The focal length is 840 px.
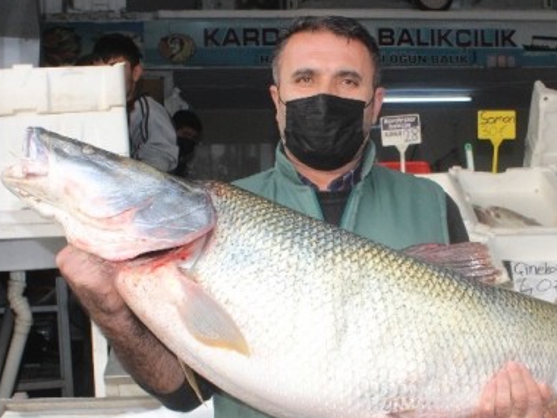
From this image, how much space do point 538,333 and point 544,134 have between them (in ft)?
8.40

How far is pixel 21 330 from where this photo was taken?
3815 mm

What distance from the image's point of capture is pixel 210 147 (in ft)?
32.1

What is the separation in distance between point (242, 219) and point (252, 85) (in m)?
7.20

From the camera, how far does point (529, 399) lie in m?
1.67

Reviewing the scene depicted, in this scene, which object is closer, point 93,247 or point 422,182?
point 93,247

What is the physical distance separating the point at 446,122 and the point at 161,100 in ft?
11.8

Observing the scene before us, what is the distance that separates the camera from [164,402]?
6.40 feet

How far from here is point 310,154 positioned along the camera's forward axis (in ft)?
6.58

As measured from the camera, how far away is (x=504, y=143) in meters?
9.75

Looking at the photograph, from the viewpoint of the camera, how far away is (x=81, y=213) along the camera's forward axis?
1575mm

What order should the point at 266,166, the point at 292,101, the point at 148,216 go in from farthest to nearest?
1. the point at 266,166
2. the point at 292,101
3. the point at 148,216

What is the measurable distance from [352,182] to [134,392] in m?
1.46

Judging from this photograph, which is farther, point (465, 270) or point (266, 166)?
point (266, 166)

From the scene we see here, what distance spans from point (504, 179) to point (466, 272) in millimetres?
2311

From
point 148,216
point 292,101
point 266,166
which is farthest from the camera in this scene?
point 266,166

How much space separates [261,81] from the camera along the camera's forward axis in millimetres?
8596

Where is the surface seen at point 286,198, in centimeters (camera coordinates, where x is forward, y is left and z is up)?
(201, -2, 2)

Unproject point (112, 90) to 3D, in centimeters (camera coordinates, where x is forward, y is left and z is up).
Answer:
(330, 63, 45)

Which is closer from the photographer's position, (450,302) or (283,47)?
(450,302)

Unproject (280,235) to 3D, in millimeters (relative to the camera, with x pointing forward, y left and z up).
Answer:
(1646, -5, -52)

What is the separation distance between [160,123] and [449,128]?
5609mm

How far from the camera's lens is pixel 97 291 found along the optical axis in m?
1.67
